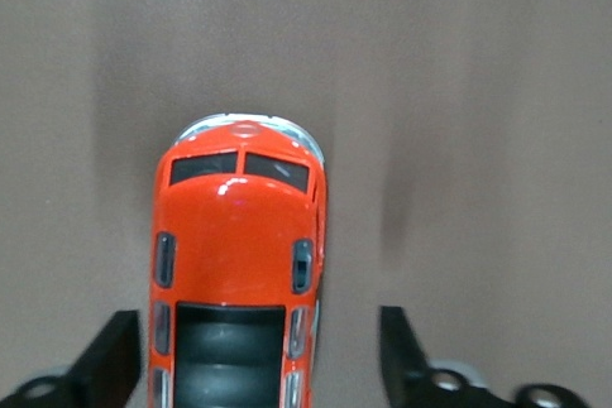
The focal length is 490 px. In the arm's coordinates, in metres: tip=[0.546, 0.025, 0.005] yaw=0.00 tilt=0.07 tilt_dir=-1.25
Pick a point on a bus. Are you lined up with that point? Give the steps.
Bus: at (256, 336)
Where the gripper would land: (261, 325)
Gap right in the picture ≈ 0.001 m
Gap up in the picture ≈ 0.020 m (measured parallel to the ground, though from here the point appears below the landing spot)
Picture right, in the arm's axes = (cos(yaw), sin(yaw)) = (cos(0.00), sin(0.00)) = (1.000, 0.000)
Picture up, in the arm's axes = (-sin(yaw), cos(yaw)) = (0.000, 1.000)
Move = gap right * picture right + gap up * picture up = 0.001 * (1.000, 0.000) + 0.020 * (0.000, 1.000) = (0.001, 0.020) m
Target = tip + move = (0.546, 0.025) + (0.001, 0.020) = (0.547, 0.045) m
Length of the move = sqrt(0.001^2 + 0.020^2) = 0.02002 m
Lined up (within 0.02 m)? 0.02002 >= 0.02, so no
